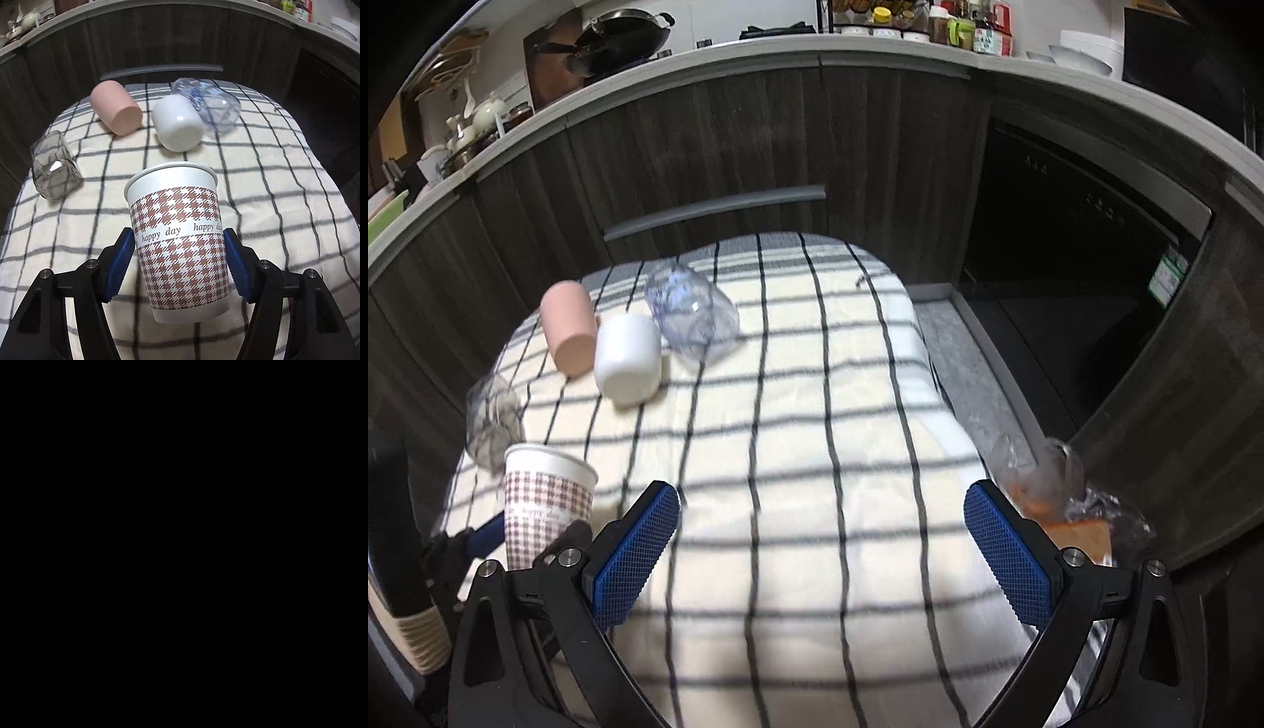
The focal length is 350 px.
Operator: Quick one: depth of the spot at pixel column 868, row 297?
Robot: Measured from the camera, the spot at pixel column 868, row 297 is 14.7 in away.
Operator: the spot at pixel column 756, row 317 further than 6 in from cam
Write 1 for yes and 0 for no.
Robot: 1
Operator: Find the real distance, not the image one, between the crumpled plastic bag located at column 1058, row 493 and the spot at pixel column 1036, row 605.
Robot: A string stretched from the crumpled plastic bag located at column 1058, row 493 to the spot at pixel column 1036, row 605 would measure 24.5 in.
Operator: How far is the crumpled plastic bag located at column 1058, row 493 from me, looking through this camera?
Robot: The crumpled plastic bag located at column 1058, row 493 is at a depth of 20.2 in.
